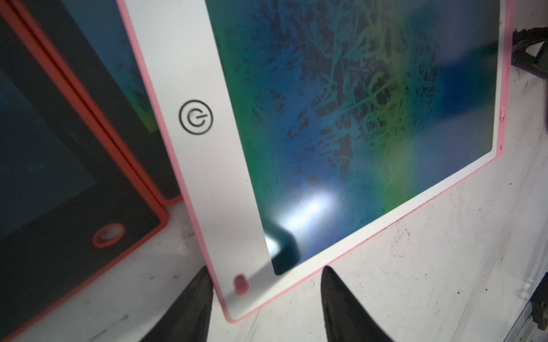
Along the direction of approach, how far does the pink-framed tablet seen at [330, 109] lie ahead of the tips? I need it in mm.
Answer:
39
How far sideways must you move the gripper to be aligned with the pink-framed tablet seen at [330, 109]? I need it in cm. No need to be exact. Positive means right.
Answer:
3
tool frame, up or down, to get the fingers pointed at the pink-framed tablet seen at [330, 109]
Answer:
up
